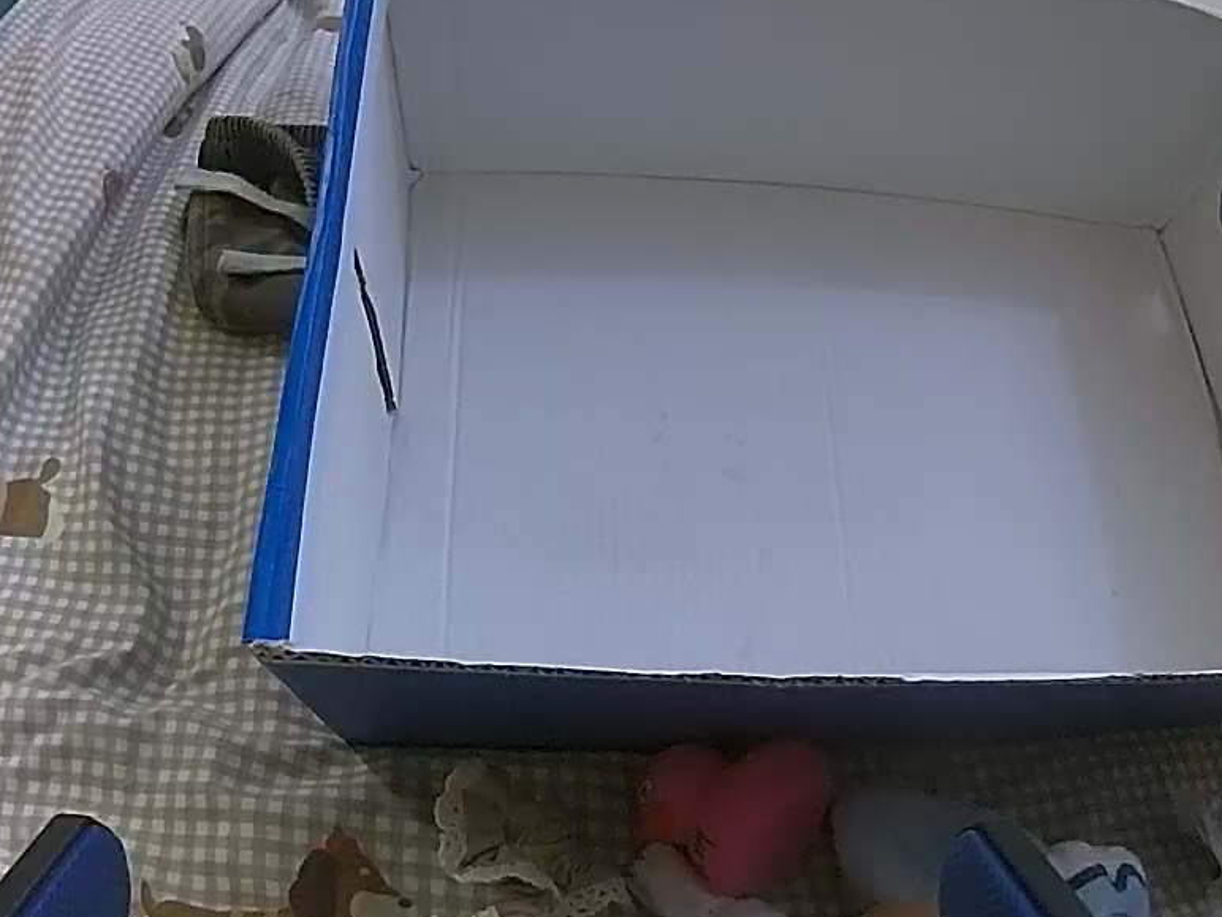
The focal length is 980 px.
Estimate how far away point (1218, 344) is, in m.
0.327
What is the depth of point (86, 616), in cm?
30.0
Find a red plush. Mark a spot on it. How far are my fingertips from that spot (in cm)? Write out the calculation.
Where the fingertips would meet: pixel (532, 790), depth ≈ 13.1 cm
Red plush: pixel (743, 819), depth ≈ 23.8 cm
Forward = object depth - fingertip depth = 23.8 - 13.1 = 10.7 cm
Right of the fingertips ≈ 5.4 cm
Down from the fingertips ≈ 3.7 cm
Total distance = √(forward² + right² + down²) = √(10.7² + 5.4² + 3.7²) = 12.5 cm
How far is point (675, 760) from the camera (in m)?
0.252
